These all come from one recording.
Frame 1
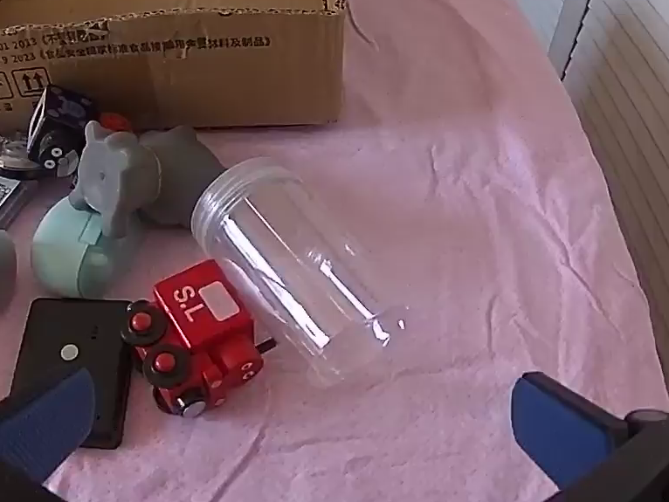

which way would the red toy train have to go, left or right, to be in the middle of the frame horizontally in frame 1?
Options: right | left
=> right
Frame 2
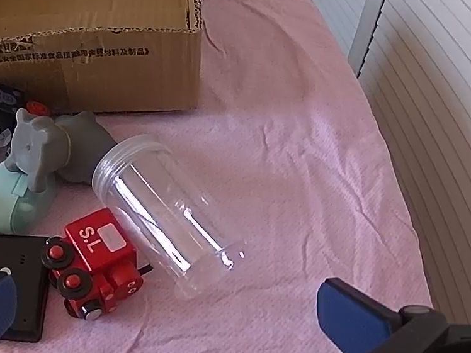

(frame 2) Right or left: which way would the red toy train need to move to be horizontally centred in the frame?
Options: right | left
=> right
